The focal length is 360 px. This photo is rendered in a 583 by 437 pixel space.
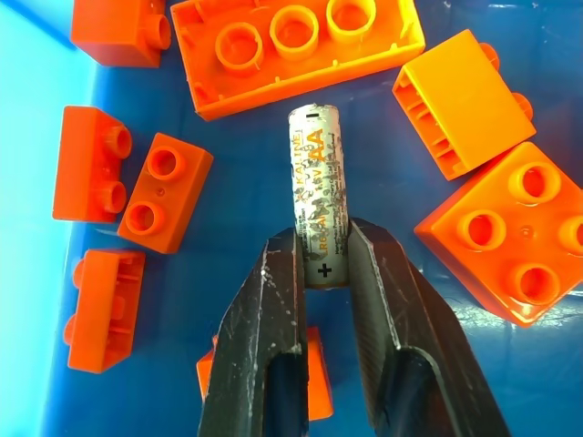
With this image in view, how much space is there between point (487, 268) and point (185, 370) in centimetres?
8.7

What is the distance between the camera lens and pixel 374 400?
7.0cm

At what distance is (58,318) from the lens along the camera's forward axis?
0.357 ft

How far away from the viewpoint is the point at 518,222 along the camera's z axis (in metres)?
0.09

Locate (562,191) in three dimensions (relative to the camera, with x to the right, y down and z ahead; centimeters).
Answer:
(6.4, -0.7, 8.5)

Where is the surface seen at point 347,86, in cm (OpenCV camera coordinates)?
(1.6, -3.9, 10.4)

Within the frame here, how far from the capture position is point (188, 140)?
10.8 centimetres

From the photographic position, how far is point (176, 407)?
4.15 inches

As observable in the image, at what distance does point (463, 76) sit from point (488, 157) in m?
0.02

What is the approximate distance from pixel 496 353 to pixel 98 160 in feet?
0.40

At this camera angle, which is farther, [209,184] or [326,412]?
[209,184]

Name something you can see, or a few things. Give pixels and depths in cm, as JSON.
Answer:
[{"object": "long orange brick", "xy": [301, 50], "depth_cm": 9.4}]

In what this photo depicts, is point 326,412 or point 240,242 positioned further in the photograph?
point 240,242

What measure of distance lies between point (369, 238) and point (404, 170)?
0.092 feet

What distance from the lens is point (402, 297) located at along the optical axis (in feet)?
0.22

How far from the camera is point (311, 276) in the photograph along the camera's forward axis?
3.72 inches

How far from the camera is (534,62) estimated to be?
100 mm
